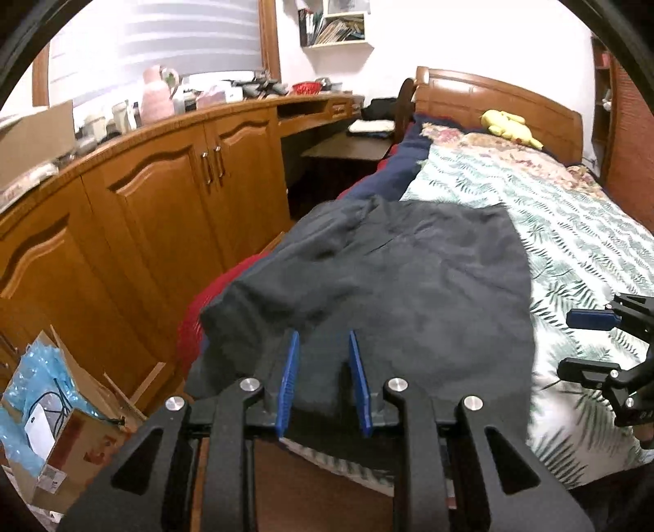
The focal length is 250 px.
### Is pixel <343, 214> out past 10cm from the camera?
yes

### Is pixel <424, 282> out past 10cm from the camera?
yes

### Is pixel <123, 166> out past 20cm from the camera?
yes

### Is pixel <504, 248> out past 10cm from the camera?
yes

### Is pixel <233, 257> out past 140cm from the camera?
no

### Is pixel <414, 422> out past 2.6cm from the camera?
yes

